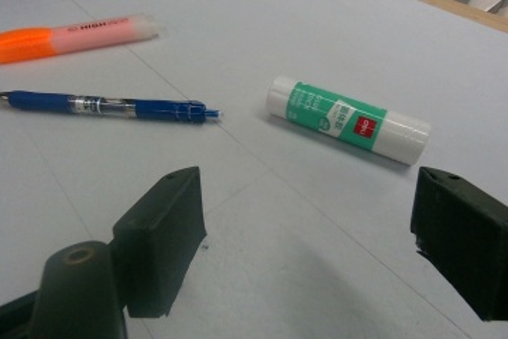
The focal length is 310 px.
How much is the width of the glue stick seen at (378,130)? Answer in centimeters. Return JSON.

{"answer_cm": 2.5}

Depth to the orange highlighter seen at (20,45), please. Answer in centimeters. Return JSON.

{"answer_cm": 22.9}

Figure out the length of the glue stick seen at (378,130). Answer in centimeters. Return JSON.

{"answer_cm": 9.4}

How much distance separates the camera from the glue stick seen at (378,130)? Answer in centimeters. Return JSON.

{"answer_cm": 17.2}

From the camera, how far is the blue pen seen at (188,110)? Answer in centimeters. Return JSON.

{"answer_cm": 19.4}

